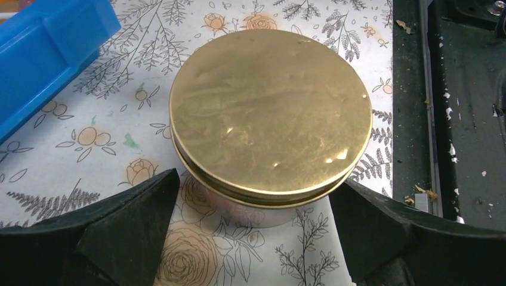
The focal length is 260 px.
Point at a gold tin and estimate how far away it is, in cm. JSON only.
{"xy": [269, 104], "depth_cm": 10.0}
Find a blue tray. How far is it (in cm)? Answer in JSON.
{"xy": [53, 35], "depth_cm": 13.3}
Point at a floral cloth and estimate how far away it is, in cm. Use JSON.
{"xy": [92, 145], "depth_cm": 15.9}
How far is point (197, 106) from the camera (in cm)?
9.9
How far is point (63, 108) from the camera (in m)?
0.169
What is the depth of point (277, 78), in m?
0.107
